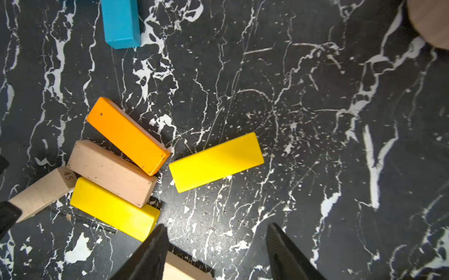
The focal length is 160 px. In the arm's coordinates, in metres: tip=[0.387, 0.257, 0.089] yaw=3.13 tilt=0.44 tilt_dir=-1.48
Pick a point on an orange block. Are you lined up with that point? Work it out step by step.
Orange block: at (106, 118)
Going straight down, the gripper lands at: (222, 189)
Gap right in the image ≈ -0.117 m
Gap up in the image ≈ 0.071 m
Image right, in the arm's axes = (cos(yaw), sin(yaw)) = (cos(3.13), sin(3.13)) = (-1.000, 0.012)
Image up, in the arm's axes = (-sin(yaw), cos(yaw)) = (-0.012, -1.000)
Move = gap right × image right + gap up × image up = -0.117 × (-1.000, 0.012) + 0.071 × (-0.012, -1.000) = (0.116, -0.072) m
Goal = tip + move = (0.387, 0.257) + (0.116, -0.072) = (0.503, 0.185) m
Length of the move = √(0.116² + (-0.072)²) = 0.137 m
Lined up (within 0.02 m)? 0.137 ≥ 0.02, so no
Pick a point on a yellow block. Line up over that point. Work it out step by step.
Yellow block: at (234, 155)
Going straight down, the gripper lands at: (222, 189)
Gap right in the image ≈ 0.013 m
Gap up in the image ≈ 0.036 m
Image right, in the arm's axes = (cos(yaw), sin(yaw)) = (cos(3.13), sin(3.13)) = (-1.000, 0.012)
Image up, in the arm's axes = (-sin(yaw), cos(yaw)) = (-0.012, -1.000)
Move = gap right × image right + gap up × image up = 0.013 × (-1.000, 0.012) + 0.036 × (-0.012, -1.000) = (-0.013, -0.036) m
Goal = tip + move = (0.387, 0.257) + (-0.013, -0.036) = (0.374, 0.221) m
Length of the move = √((-0.013)² + (-0.036)²) = 0.038 m
Already lined up (within 0.02 m)? 0.038 ≥ 0.02, so no
